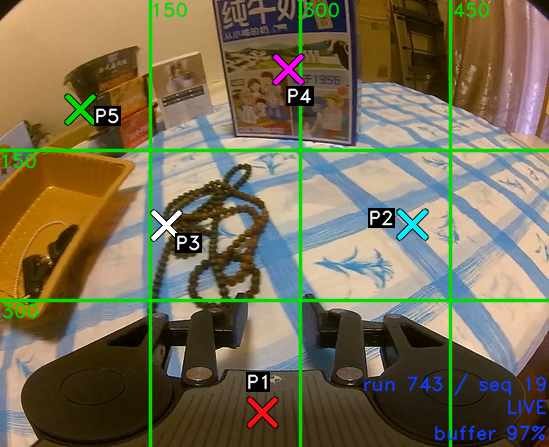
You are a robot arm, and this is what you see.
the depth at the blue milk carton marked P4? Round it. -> 34 cm.
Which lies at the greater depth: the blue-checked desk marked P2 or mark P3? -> Mark P3.
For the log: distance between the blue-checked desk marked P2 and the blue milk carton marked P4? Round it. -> 29 cm.
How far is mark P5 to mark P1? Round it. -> 69 cm.
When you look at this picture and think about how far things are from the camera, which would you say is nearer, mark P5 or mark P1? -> Mark P1.
